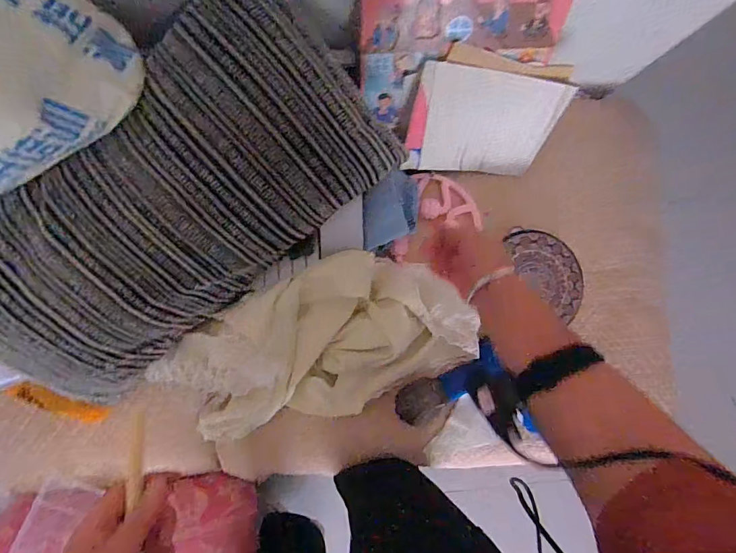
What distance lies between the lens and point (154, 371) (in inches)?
26.87

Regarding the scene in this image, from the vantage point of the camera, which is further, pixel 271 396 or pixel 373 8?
pixel 271 396

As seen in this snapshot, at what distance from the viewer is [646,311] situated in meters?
0.71

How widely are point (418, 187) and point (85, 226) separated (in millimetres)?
513

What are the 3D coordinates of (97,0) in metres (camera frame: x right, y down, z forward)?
(-0.321, -0.327, 0.495)

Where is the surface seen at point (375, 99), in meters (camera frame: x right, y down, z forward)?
(0.013, -0.286, 0.675)

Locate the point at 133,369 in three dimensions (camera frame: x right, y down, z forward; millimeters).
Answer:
(-364, 145, 650)

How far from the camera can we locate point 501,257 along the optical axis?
0.76 meters

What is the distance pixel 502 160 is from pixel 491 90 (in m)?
0.14

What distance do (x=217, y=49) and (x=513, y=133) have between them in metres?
0.50

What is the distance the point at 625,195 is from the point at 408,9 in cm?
52.0

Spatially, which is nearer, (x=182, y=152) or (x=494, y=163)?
(x=182, y=152)

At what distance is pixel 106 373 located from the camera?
0.61 meters

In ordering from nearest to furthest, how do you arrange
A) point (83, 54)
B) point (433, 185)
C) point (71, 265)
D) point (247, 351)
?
point (83, 54) < point (71, 265) < point (247, 351) < point (433, 185)

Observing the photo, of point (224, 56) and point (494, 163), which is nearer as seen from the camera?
point (224, 56)

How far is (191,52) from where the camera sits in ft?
1.66

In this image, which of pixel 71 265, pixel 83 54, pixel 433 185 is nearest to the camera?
pixel 83 54

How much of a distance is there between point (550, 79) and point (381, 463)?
746 millimetres

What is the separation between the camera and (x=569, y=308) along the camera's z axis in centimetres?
75.6

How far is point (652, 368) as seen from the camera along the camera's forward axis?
0.71m

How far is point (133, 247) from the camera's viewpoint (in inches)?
21.42

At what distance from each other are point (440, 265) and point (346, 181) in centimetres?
26.5

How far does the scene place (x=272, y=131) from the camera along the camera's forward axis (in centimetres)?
52.2
